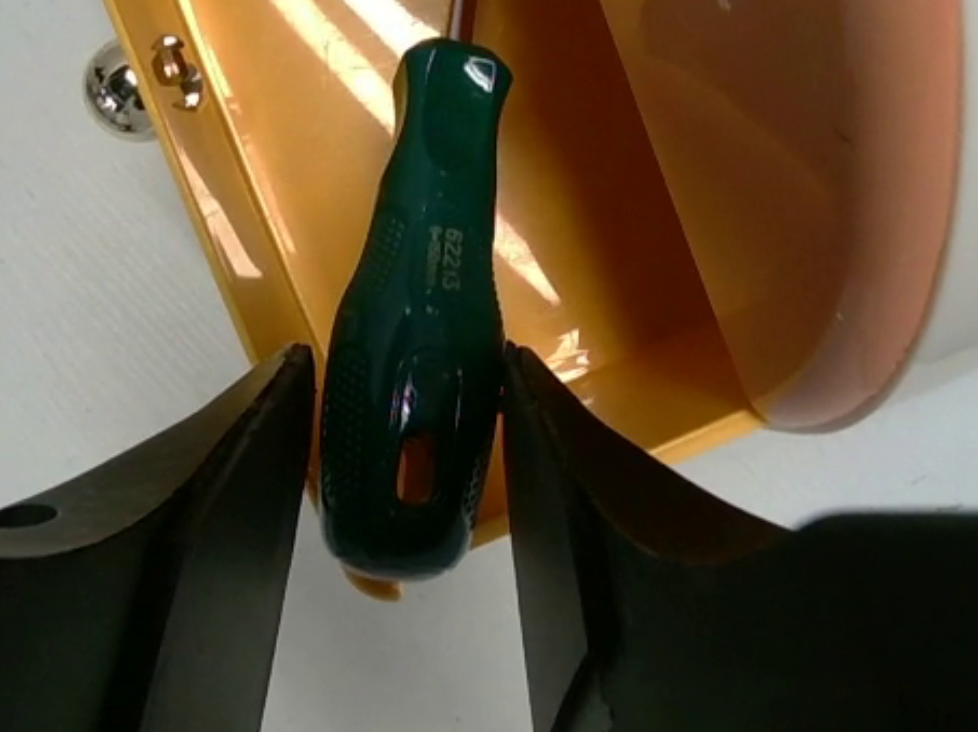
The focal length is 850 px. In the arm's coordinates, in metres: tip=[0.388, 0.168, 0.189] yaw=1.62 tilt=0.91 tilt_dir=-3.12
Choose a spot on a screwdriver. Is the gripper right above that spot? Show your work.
Screwdriver: at (413, 363)
Spot straight below the gripper: (405, 363)
Gap right in the picture ≈ 0.001 m
Gap up in the picture ≈ 0.001 m
Picture right, in the arm's axes = (cos(yaw), sin(yaw)) = (cos(1.62), sin(1.62)) = (-0.049, 0.999)
Picture up, in the arm's axes = (-sin(yaw), cos(yaw)) = (-0.999, -0.049)
Move = gap right × picture right + gap up × picture up = 0.001 × (-0.049, 0.999) + 0.001 × (-0.999, -0.049) = (-0.001, 0.001) m
Target = tip + move = (0.388, 0.168) + (-0.001, 0.001) = (0.387, 0.169) m
Length of the move = √((-0.001)² + 0.001²) = 0.001 m
Lined up (within 0.02 m)? 0.001 < 0.02, so yes
